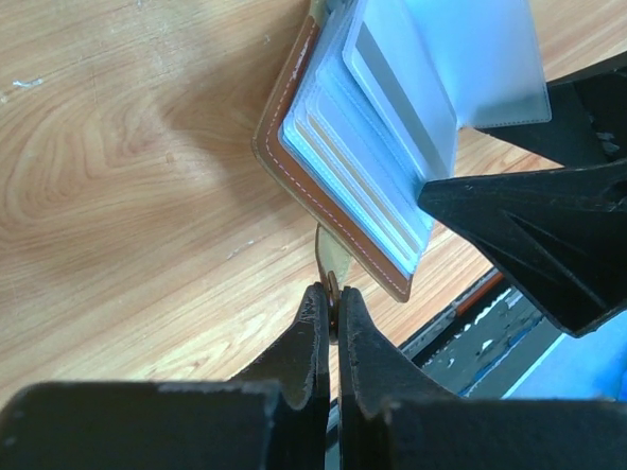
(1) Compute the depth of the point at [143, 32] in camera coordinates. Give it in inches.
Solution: ~5.4 in
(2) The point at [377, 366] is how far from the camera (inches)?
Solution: ~3.3 in
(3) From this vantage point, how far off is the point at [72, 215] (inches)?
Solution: ~5.7 in
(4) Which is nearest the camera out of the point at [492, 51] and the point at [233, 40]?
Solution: The point at [233, 40]
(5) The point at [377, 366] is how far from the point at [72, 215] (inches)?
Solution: ~4.3 in
